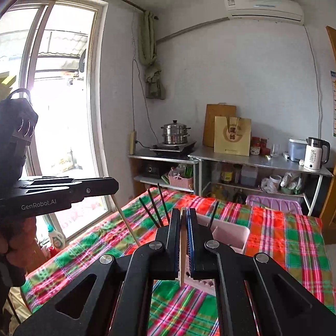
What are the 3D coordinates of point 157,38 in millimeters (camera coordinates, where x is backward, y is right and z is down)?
(-1439, -166, -1551)

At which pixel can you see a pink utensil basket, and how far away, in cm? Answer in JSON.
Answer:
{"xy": [231, 234], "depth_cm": 29.5}

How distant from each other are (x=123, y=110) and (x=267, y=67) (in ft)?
4.79

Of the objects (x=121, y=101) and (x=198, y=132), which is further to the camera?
(x=198, y=132)

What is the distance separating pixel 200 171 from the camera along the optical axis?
1.28 m

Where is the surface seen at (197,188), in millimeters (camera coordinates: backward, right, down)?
(-1341, 250, 176)

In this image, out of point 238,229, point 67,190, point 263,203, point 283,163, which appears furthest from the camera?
point 263,203

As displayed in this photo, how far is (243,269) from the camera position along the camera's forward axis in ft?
0.19

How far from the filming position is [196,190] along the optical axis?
1.35 metres

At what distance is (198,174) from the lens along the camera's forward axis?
129.4 centimetres

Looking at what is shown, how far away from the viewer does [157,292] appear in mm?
273

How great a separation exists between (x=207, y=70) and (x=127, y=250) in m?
1.68

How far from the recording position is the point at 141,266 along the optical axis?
2.47 inches

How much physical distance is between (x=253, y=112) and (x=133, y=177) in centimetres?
139.2

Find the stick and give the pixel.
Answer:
(127, 222)

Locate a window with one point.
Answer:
(53,129)

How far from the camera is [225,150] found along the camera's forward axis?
1.29m

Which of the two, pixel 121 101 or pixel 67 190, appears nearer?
pixel 67 190

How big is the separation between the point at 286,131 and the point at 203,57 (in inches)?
44.85

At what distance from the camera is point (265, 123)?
49.64 inches
